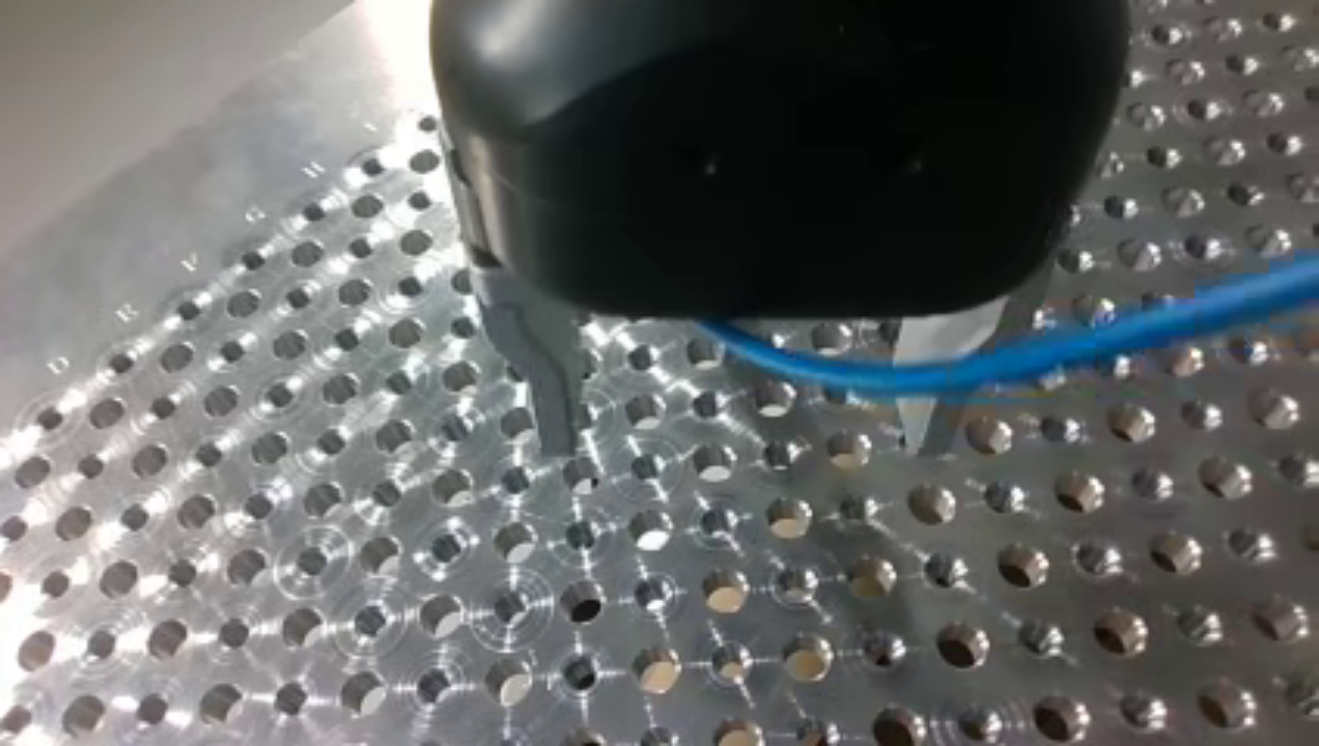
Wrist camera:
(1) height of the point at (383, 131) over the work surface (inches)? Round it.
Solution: 0 inches
